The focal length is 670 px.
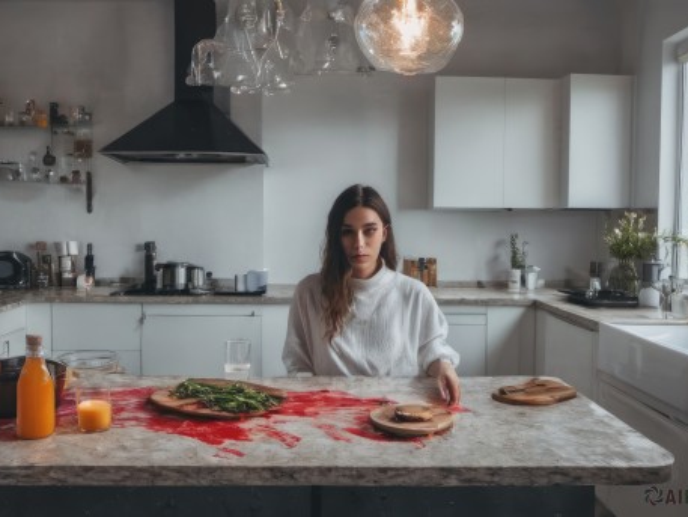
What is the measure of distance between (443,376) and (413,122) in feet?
9.66

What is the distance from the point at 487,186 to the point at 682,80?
121cm

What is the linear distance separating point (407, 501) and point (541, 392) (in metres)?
0.54

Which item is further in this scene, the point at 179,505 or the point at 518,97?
the point at 518,97

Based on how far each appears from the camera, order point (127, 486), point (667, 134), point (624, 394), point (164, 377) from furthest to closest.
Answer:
1. point (667, 134)
2. point (624, 394)
3. point (164, 377)
4. point (127, 486)

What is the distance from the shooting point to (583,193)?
13.3ft

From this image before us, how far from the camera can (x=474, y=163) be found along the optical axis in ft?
13.5

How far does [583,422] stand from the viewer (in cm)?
151

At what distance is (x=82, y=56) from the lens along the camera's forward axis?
425cm

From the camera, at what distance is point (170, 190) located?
170 inches

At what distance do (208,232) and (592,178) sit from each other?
7.94 ft

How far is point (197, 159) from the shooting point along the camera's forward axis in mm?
4153

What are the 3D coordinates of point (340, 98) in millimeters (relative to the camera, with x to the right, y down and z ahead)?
(-21, -1042, 4364)

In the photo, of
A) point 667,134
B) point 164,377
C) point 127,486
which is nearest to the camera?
point 127,486

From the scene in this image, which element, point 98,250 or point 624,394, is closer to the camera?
point 624,394

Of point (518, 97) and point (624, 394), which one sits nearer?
point (624, 394)

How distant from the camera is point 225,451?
1280mm

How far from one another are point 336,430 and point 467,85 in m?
3.11

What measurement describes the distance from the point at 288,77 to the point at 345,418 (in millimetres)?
1169

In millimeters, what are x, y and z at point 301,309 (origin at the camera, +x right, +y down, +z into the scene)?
(-143, 173, 2251)

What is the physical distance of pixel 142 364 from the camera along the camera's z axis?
379 centimetres

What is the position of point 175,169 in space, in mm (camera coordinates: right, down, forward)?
(-1092, -575, 4302)

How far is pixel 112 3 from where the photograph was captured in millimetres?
4235
